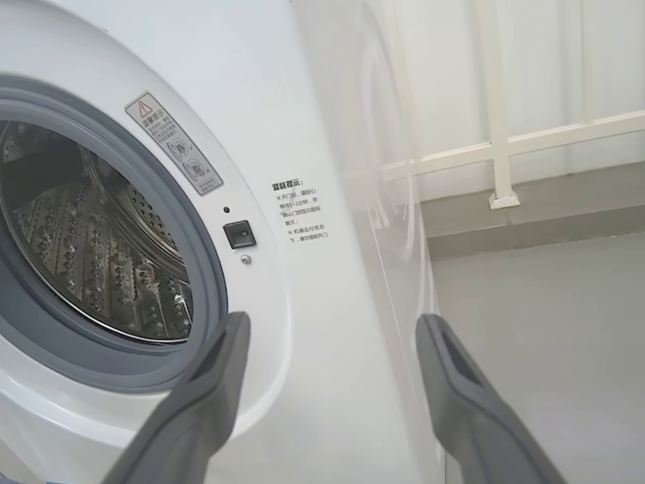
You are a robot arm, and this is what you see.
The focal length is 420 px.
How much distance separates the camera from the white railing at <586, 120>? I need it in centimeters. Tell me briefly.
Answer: The range from the camera to the white railing at <586, 120> is 99.0 centimeters.
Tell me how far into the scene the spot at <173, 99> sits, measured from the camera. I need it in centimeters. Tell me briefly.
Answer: From the viewpoint of this photo, the spot at <173, 99> is 28.8 centimeters away.
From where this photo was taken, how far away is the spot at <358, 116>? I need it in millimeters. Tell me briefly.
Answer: In camera coordinates, the spot at <358, 116> has a depth of 335 millimeters.
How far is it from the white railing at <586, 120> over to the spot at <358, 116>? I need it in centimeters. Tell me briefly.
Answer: The distance from the white railing at <586, 120> to the spot at <358, 116> is 90.0 centimeters.
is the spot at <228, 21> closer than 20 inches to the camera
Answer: Yes.
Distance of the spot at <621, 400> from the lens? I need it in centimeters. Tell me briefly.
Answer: The estimated depth of the spot at <621, 400> from the camera is 60.8 centimeters.
